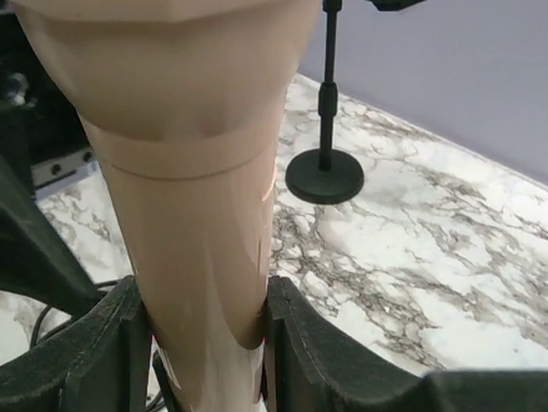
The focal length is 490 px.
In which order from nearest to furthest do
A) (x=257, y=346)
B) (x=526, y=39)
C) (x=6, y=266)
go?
(x=257, y=346)
(x=6, y=266)
(x=526, y=39)

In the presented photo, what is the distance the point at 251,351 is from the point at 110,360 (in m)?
0.048

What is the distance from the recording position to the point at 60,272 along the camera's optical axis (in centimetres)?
15.9

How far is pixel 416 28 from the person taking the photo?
28.84 inches

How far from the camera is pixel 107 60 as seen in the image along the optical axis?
2.49 inches

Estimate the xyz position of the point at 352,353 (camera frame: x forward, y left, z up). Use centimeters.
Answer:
(8.6, -1.4, -2.6)

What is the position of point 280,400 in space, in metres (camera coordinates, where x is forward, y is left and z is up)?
(0.114, -0.001, -0.046)

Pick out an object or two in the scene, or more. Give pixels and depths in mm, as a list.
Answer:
- microphone [190, 171]: 82 mm

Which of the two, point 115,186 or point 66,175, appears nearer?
point 115,186

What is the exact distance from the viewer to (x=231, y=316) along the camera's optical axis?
0.377ft

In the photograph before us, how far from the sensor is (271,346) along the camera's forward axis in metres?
0.120

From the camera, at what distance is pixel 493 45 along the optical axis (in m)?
0.663

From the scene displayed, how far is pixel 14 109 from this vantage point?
0.649 feet

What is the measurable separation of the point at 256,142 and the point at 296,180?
610 mm

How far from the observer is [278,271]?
0.593m

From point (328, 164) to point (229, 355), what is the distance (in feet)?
1.920

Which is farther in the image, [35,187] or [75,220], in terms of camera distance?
[75,220]

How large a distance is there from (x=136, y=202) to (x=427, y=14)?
71.6 cm
